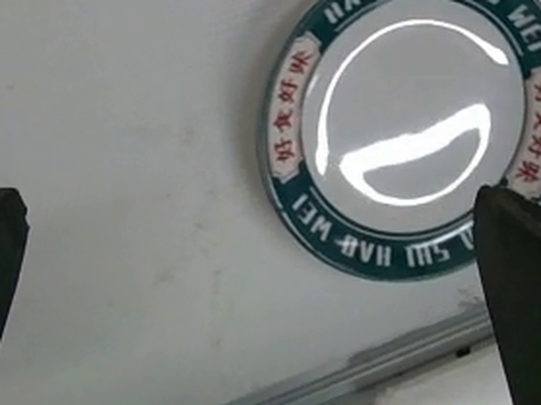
1. is the camera less than 32 in away from the point at (301, 283)
Format: JSON
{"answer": true}
2. is the camera less than 8 in away from the point at (109, 163)
Format: JSON
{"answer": false}
3. is the camera less than 30 in away from the point at (441, 43)
Format: JSON
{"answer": true}
4. is the camera less than 7 in away from the point at (328, 163)
Format: JSON
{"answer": false}
